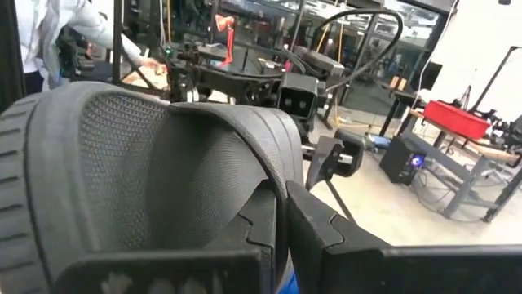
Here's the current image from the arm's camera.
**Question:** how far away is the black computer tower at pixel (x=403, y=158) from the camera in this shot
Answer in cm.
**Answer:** 345.4cm

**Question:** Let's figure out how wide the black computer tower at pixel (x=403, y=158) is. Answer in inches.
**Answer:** 19.5in

